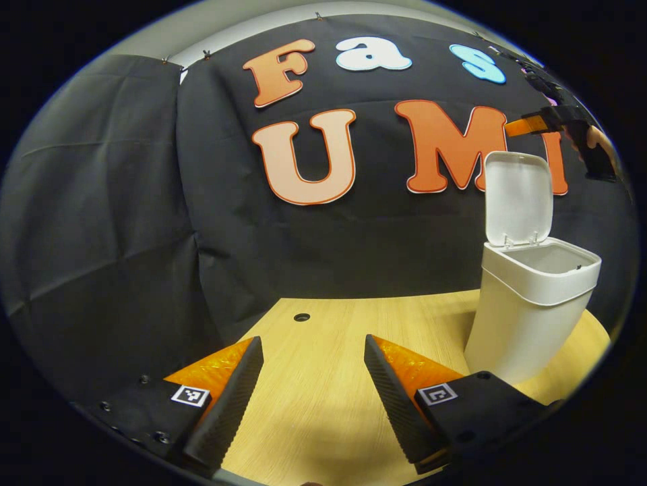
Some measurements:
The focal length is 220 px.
please estimate depth for the surface at (393, 121)
Options: 0.458 meters | 0.989 meters

0.458 meters

What's the distance to the surface at (344, 387) from the camera position?
Options: 1.016 meters | 0.329 meters | 0.578 meters | 1.786 meters

0.329 meters

Find the distance between the surface at (234, 131) and the camera.
Options: 2.502 meters | 1.174 meters | 0.259 meters | 0.551 meters

0.551 meters

Find how much deeper the surface at (226, 131) is than the surface at (126, 217) in this image.
Options: 0.796 meters | 0.463 meters | 0.156 meters | 0.269 meters

0.156 meters

For this image, is the camera closer to the surface at (472, 151) or not, when compared with the surface at (203, 159)?
Options: No | Yes

Yes

From the surface at (234, 131), how far is the surface at (126, 217)?
Options: 0.435 meters | 0.680 meters | 0.279 meters

0.435 meters

